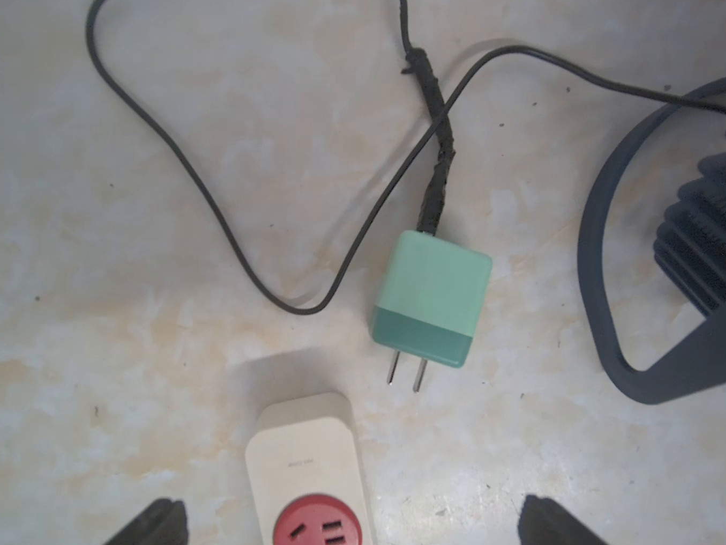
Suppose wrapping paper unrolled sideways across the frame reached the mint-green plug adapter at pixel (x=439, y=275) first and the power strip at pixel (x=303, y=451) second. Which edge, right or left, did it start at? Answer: right
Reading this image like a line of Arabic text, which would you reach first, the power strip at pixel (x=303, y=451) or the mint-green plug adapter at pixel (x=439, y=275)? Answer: the mint-green plug adapter
